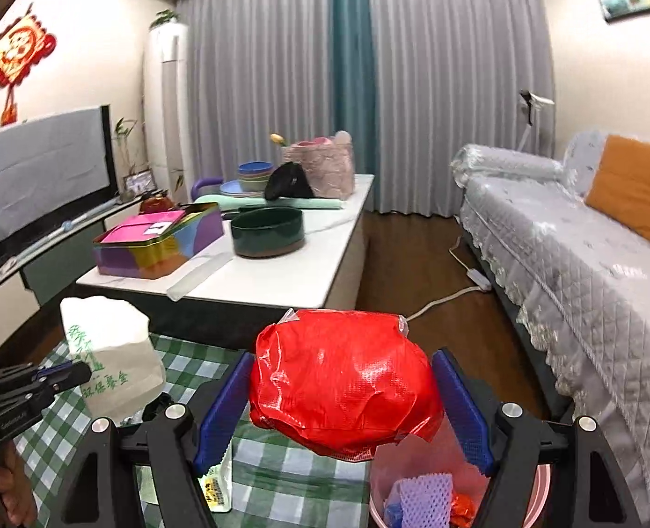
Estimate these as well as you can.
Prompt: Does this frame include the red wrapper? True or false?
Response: True

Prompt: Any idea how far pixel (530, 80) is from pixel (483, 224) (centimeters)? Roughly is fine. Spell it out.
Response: One hundred fifty-three centimetres

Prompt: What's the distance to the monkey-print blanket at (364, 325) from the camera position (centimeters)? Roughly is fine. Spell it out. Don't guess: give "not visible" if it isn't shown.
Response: not visible

